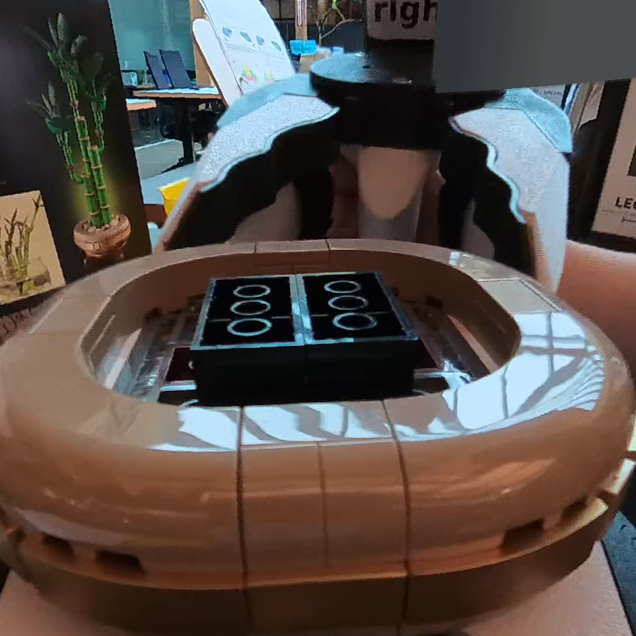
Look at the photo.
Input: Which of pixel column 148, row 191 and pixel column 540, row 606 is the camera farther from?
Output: pixel column 148, row 191
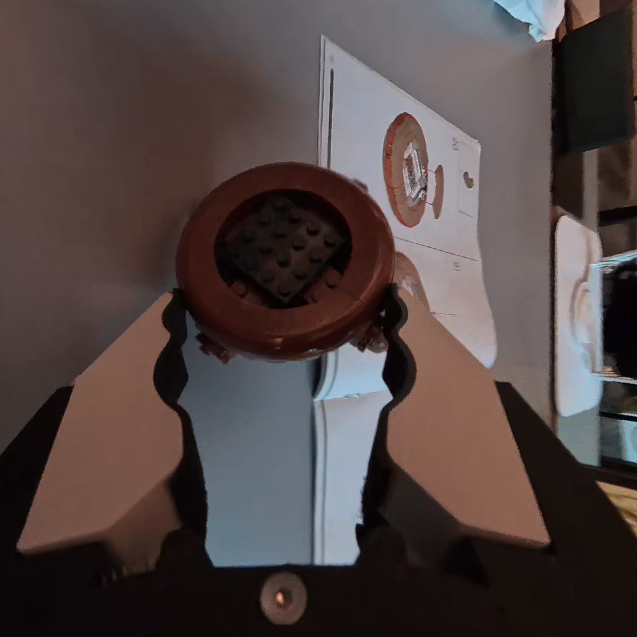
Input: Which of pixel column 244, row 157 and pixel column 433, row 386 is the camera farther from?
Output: pixel column 244, row 157
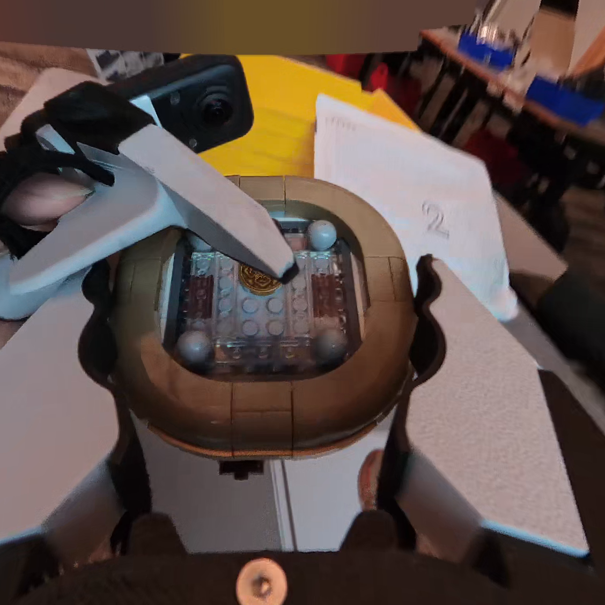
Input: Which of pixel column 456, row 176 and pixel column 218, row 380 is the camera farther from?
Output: pixel column 456, row 176
